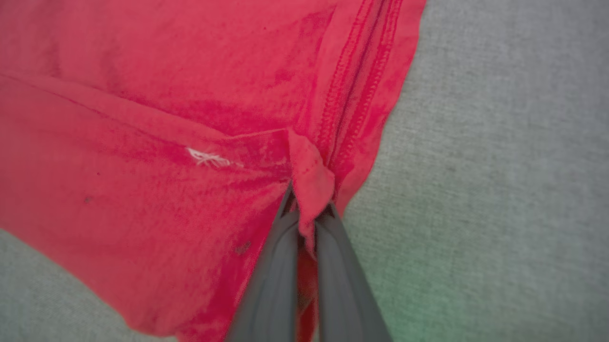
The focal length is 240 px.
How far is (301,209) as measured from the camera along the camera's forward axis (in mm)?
79

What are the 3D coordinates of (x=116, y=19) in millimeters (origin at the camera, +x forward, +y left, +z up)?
(130, 109, 87)

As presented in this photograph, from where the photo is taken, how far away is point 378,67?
10.8 cm

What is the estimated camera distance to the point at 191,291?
91 mm

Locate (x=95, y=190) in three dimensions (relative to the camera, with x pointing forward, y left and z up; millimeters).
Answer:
(105, 97, -11)

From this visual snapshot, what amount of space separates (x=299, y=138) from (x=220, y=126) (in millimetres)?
40

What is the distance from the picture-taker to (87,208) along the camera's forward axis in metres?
0.103

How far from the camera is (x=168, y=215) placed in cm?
10.0

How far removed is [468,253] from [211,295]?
102mm

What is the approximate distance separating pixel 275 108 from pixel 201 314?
9.1 cm

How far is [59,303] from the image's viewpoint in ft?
0.334

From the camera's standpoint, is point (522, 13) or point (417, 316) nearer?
point (417, 316)

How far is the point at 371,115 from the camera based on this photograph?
102 millimetres

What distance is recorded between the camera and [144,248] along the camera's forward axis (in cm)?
9.7

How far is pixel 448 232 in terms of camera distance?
9.1 cm

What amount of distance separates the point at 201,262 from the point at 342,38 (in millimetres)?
117

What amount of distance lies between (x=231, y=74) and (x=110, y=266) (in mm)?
102

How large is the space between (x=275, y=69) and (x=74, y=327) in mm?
153

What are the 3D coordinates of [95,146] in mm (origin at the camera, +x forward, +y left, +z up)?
(111, 102, 10)

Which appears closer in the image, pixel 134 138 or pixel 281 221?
pixel 281 221

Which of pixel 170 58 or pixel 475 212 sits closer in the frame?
pixel 475 212
